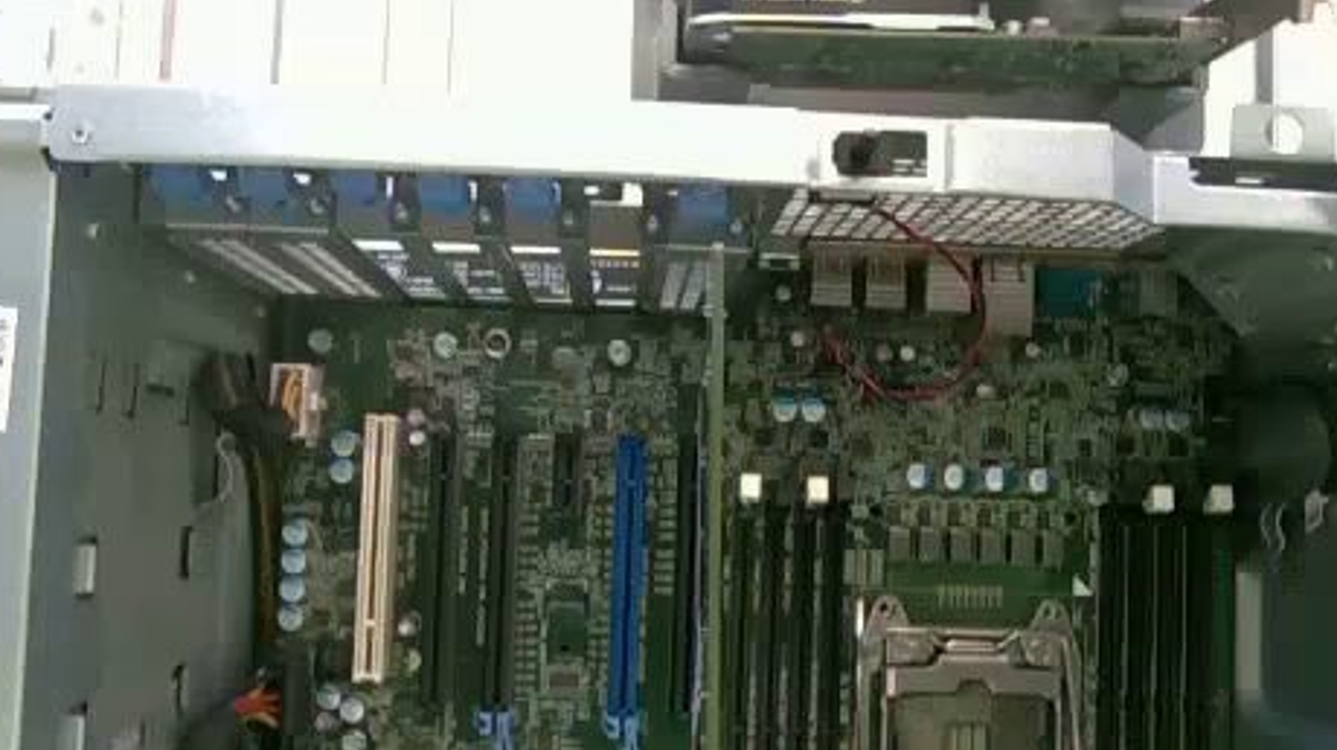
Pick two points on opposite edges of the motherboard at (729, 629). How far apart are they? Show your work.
Real size ≈ 31.7 cm
Edges: (281, 626), (1228, 634)
Size in pixels = √((1228 − 281)² + (634 − 626)²) = 947 px
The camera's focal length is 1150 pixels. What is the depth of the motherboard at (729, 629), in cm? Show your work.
Depth = focal length × real size ÷ size in pixels = 1150 × 31.7 ÷ 947 = 38.5 cm
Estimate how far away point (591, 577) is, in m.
0.38
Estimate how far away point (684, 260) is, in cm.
31.6
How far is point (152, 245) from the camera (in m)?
0.29
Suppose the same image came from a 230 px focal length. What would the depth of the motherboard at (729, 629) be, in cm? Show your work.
Depth = focal length × real size ÷ size in pixels = 230 × 31.7 ÷ 947 = 7.7 cm
